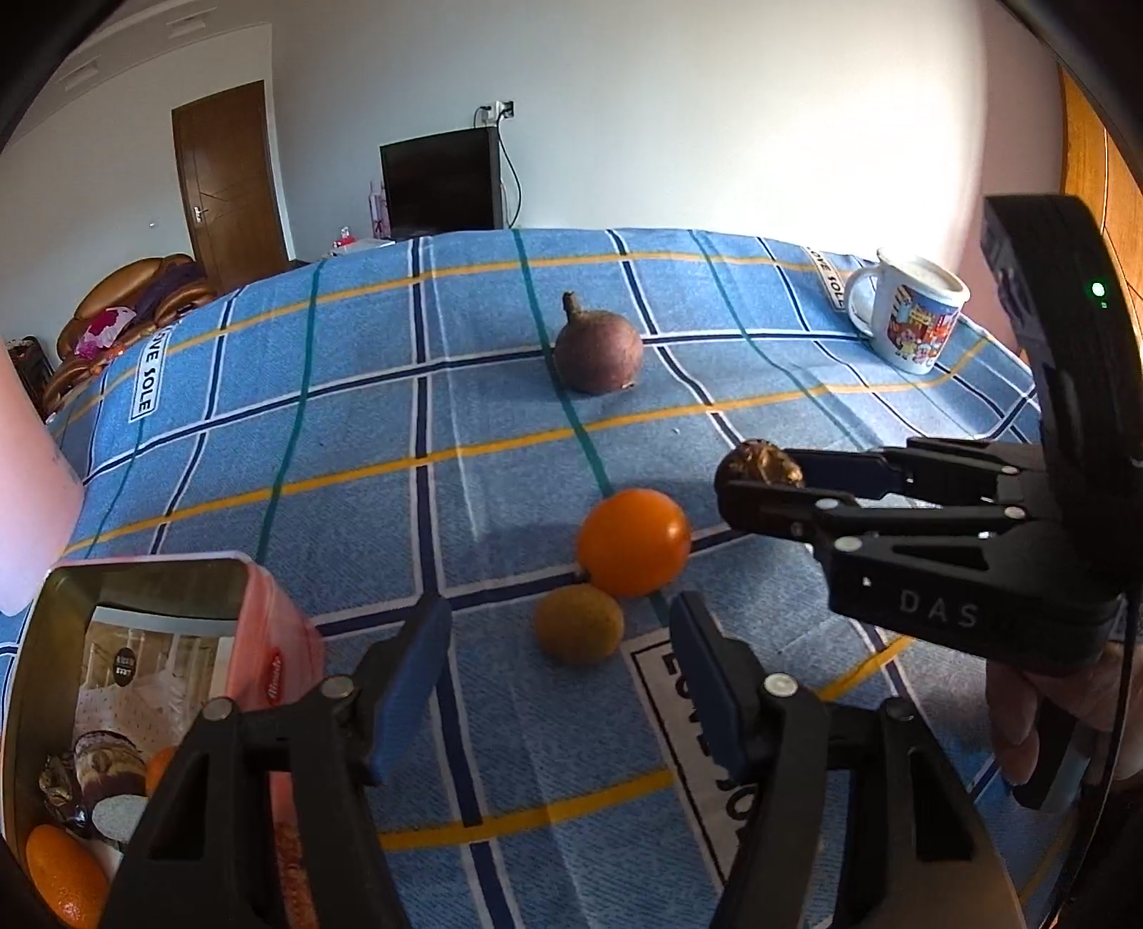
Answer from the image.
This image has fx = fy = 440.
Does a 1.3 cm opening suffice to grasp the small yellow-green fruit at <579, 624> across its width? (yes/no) No.
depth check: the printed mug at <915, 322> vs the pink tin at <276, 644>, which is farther The farther one is the printed mug.
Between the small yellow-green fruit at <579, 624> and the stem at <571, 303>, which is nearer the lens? The small yellow-green fruit is closer.
